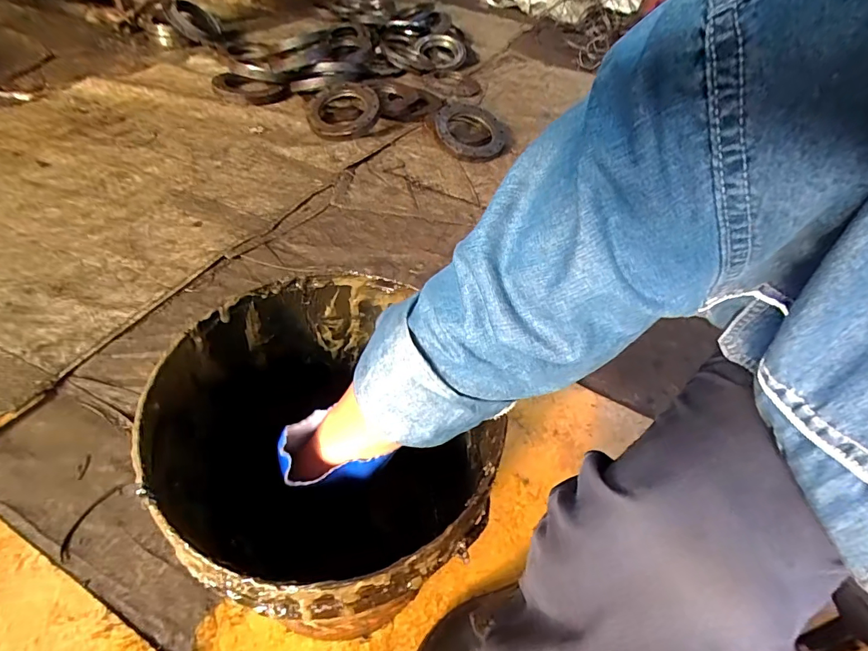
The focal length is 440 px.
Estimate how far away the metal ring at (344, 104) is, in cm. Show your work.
Edge pixels: (307, 111), (380, 111)
Actual size ≈ 19.3 cm
Size in the image = 380 - 307 = 73 px
Depth = focal length · actual size / size in the image = 440 · 19.3 / 73 = 116.3 cm
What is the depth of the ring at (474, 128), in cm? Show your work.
Edge pixels: (435, 133), (507, 133)
Actual size ≈ 20.2 cm
Size in the image = 507 - 435 = 72 px
Depth = focal length · actual size / size in the image = 440 · 20.2 / 72 = 123.4 cm
